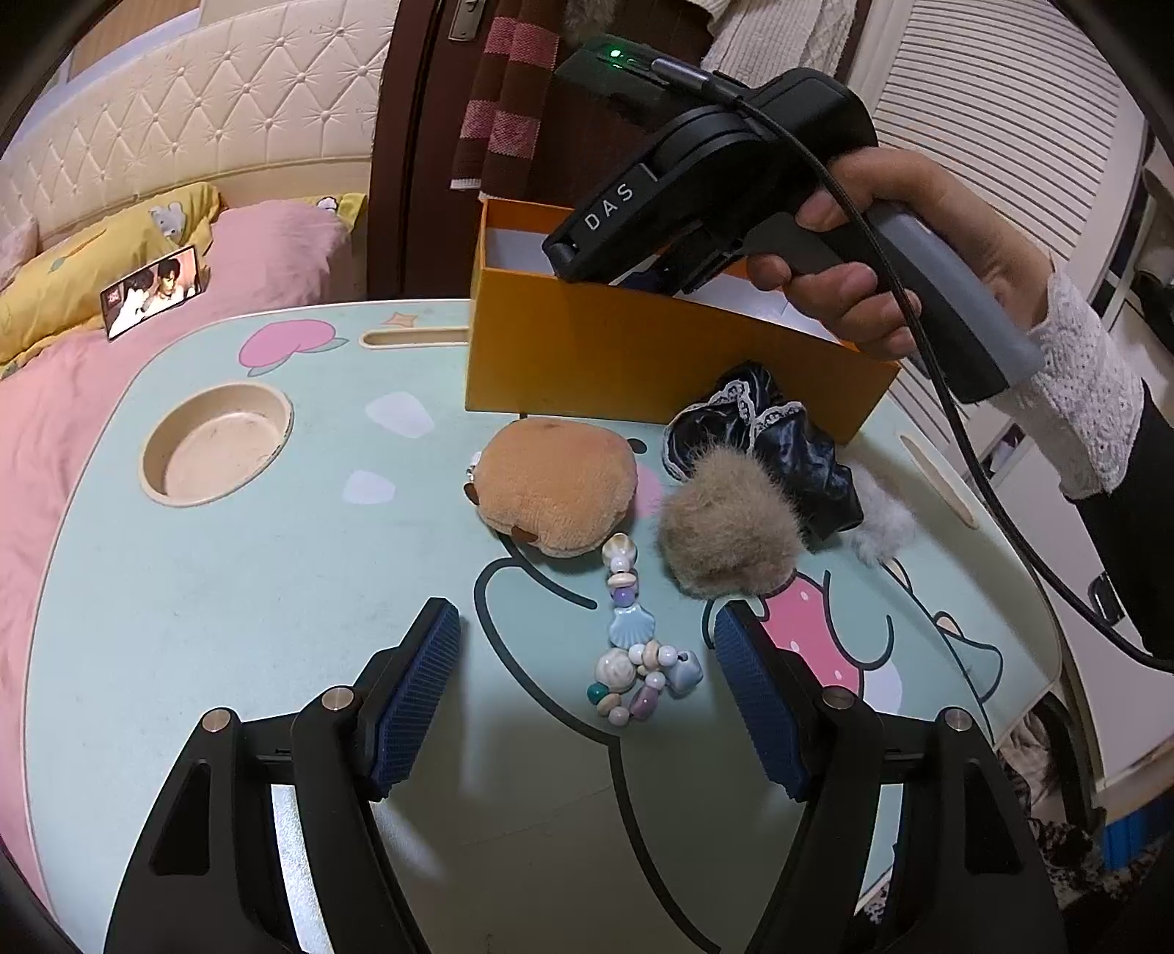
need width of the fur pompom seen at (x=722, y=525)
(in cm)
4.4 centimeters
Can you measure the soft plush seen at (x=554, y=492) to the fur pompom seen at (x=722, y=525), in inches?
1.9 inches
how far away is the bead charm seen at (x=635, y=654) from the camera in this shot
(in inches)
4.7 inches
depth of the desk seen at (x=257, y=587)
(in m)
0.111 meters
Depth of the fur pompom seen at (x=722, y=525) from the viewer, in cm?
12.4 centimeters
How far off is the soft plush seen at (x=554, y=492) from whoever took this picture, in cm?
13.2 centimeters
